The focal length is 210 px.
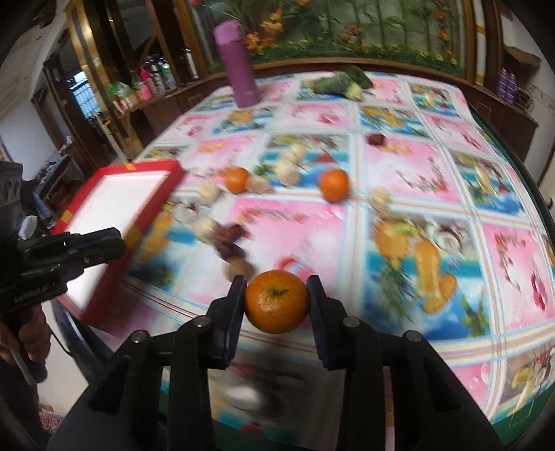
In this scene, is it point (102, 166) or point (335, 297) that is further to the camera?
point (102, 166)

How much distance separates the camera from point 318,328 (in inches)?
3.15

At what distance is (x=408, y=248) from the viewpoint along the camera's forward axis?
16.1 cm

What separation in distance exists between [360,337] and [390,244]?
0.13m

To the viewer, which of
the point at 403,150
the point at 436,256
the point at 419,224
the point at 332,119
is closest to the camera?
the point at 436,256

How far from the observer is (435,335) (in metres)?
0.11

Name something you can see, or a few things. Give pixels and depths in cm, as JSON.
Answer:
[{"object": "orange", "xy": [275, 301], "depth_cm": 9.6}]

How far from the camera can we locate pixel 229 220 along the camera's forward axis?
223mm

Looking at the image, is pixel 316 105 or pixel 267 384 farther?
pixel 316 105

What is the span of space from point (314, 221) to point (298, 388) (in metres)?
0.14

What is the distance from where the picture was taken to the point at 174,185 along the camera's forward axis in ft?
0.94

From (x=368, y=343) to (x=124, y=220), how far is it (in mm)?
324

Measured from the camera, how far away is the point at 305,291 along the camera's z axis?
10.4cm

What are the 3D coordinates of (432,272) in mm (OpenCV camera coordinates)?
(133, 37, 141)

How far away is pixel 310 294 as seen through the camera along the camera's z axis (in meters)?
0.10

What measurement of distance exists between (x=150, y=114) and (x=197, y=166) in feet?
5.28

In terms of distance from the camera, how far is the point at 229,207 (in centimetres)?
23.6

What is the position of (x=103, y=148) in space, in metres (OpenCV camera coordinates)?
(-2.992, -1.400, 2.617)
